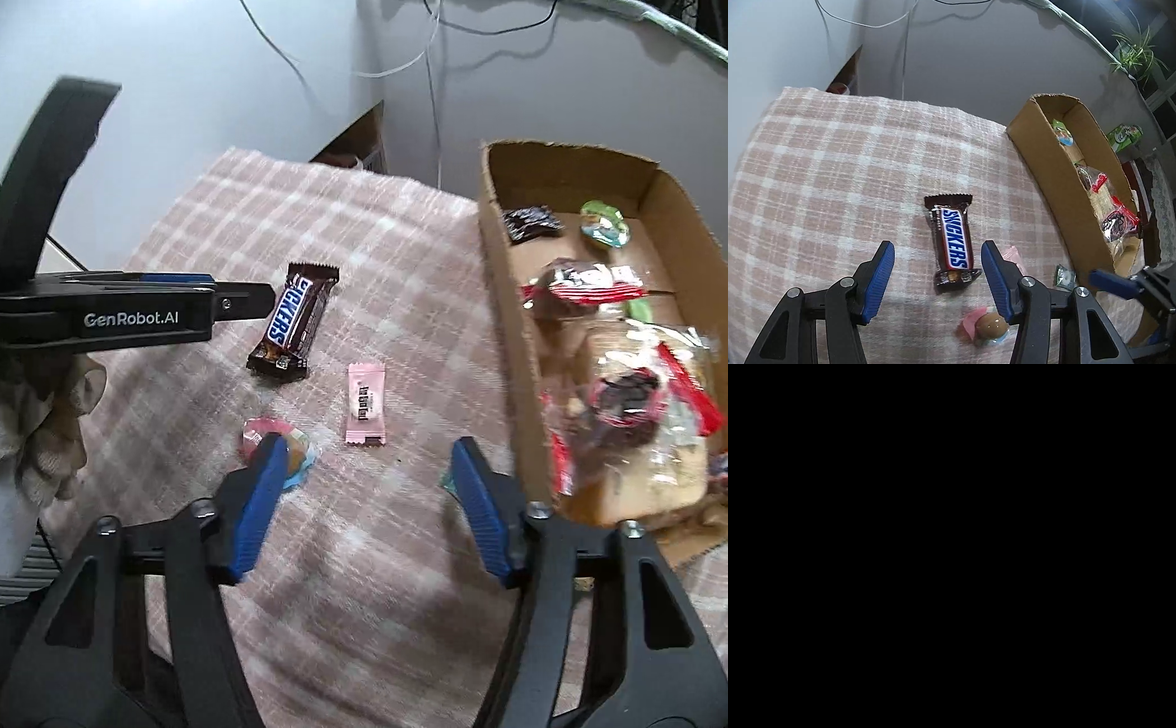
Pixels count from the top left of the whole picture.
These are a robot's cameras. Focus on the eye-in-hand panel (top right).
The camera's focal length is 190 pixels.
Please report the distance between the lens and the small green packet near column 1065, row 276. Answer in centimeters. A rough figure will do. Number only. 18
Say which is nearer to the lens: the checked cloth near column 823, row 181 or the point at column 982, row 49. checked cloth near column 823, row 181
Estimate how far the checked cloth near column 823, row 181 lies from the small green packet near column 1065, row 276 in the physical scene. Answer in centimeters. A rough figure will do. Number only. 28
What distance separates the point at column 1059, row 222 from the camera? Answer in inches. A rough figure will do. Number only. 8
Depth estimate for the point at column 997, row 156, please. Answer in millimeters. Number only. 217
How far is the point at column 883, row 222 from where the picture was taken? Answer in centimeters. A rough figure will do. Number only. 15
